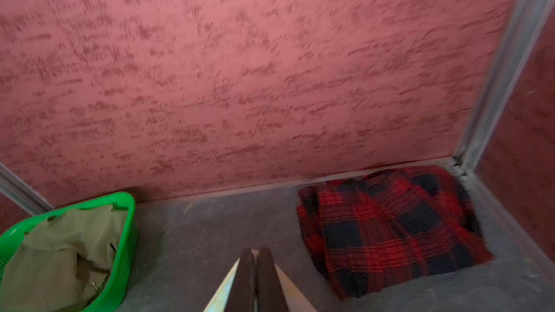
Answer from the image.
**Question:** Can you tell how far the plaid at (390, 227) is from the camera? Answer in a sentence.
**Answer:** The plaid at (390, 227) sits about 447 mm away.

**Question:** Length of the plaid at (390, 227)? Answer in a sentence.
**Answer:** That's around 339 mm.

